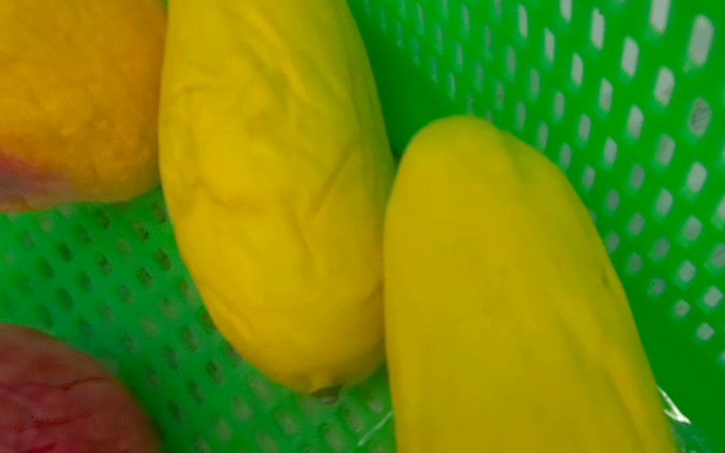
- I'd like to know which is nearer the camera: the spot at pixel [472, 332] or the spot at pixel [229, 84].
- The spot at pixel [472, 332] is the nearer one.
- How far off is the spot at pixel [117, 386] from whoever took this picture?
- The camera is 15.8 centimeters from the spot at pixel [117, 386].
- Which sits closer to the camera, the long yellow fruit at [539, 375] or the spot at pixel [251, 21], in this frame?
- The long yellow fruit at [539, 375] is in front.
- Need depth of the spot at pixel [692, 134] from the camera.
- Maybe 8.0 centimeters.
- Guess how far the spot at pixel [436, 415] is from the lens.
- Maybe 8.7 centimeters.
- Range to the spot at pixel [718, 238]?
- Maybe 8.7 centimeters.
- Please give distance of the long yellow fruit at [539, 375] from the spot at pixel [718, 238].
- 4.1 centimeters or so.
- what is distance between the spot at pixel [251, 21] and the spot at pixel [117, 386]
- Close to 8.6 centimeters.
